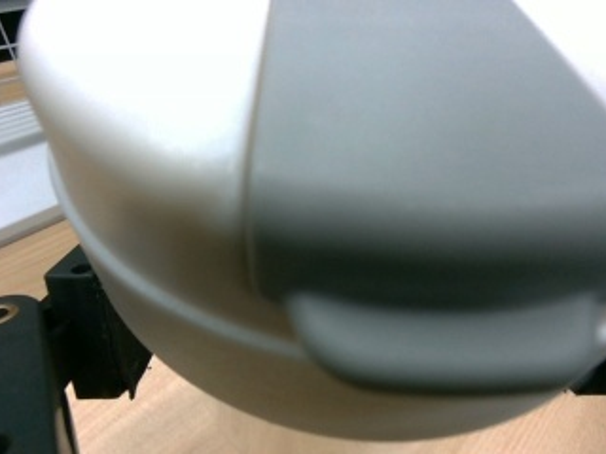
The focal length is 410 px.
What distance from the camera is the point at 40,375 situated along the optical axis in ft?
0.19

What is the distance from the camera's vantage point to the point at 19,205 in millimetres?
265

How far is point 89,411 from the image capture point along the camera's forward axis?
0.19 metres

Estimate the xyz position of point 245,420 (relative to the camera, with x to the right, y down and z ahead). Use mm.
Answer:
(-28, 93, 196)

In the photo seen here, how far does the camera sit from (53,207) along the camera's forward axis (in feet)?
0.88

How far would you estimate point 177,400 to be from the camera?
7.87 inches

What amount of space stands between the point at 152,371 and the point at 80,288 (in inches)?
6.07

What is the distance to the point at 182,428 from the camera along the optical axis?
191mm

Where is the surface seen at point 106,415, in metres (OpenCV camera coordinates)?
(-0.092, 0.089, 0.193)

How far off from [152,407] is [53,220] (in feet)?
0.50

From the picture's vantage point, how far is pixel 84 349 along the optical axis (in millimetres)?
78

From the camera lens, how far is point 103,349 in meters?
0.08
